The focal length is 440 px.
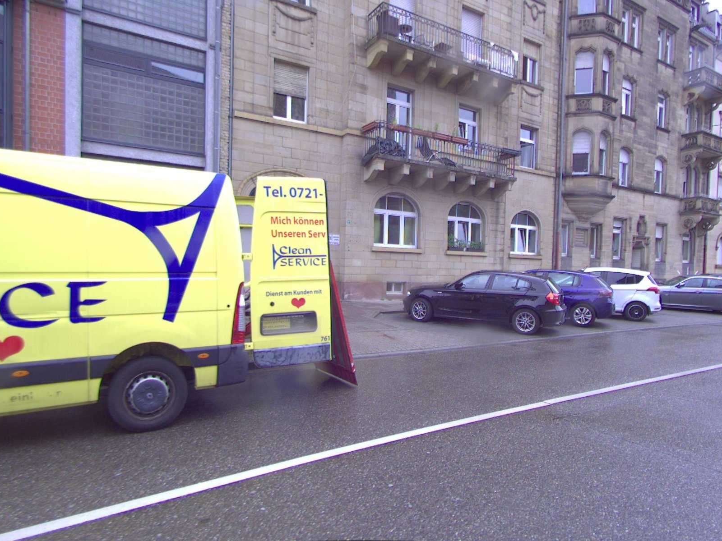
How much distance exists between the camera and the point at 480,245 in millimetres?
18062

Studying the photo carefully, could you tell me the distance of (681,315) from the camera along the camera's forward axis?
14.9 m

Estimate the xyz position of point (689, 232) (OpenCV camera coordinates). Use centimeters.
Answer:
(2073, -232, 2773)

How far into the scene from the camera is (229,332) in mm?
4481

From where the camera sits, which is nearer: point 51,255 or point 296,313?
point 51,255

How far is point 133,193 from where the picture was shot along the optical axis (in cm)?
412

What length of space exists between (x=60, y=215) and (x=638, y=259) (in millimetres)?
28161

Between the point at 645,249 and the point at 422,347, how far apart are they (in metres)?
22.4

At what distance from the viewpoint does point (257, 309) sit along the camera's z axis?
183 inches

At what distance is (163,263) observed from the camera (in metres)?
4.21

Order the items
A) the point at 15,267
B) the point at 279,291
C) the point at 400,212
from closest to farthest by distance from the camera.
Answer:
the point at 15,267, the point at 279,291, the point at 400,212

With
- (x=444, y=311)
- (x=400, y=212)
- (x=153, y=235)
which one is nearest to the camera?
(x=153, y=235)

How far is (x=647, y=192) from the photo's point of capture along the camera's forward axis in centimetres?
2491

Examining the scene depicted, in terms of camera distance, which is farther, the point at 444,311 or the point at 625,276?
the point at 625,276

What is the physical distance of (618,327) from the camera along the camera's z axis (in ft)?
39.0

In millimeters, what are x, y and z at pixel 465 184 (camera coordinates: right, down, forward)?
(4132, -3274, 17463)

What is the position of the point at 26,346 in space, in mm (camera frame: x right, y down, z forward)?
(-2727, 593, 3660)

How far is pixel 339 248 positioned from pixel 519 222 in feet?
31.2

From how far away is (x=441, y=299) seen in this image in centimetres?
1151

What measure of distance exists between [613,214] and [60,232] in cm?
2559

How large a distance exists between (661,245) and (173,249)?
29.3 m

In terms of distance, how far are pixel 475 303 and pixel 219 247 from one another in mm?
7834

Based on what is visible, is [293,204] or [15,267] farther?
[293,204]
